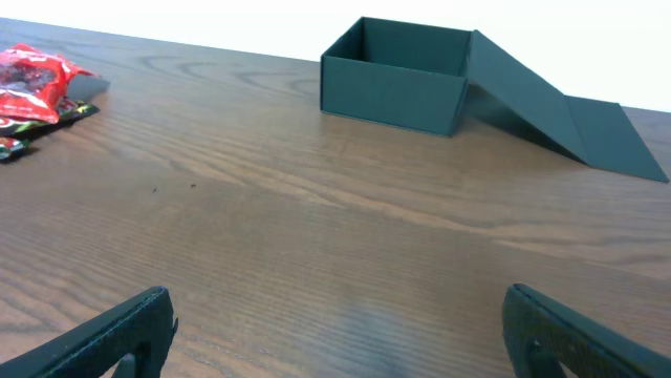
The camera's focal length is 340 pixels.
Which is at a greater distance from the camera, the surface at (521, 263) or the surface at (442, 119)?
The surface at (442, 119).
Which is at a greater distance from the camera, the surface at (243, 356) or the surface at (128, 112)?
The surface at (128, 112).
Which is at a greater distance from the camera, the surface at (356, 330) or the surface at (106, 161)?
The surface at (106, 161).
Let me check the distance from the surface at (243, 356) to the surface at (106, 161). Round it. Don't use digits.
Twenty-nine centimetres.
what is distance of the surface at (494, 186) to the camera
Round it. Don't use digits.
Thirty-seven centimetres.
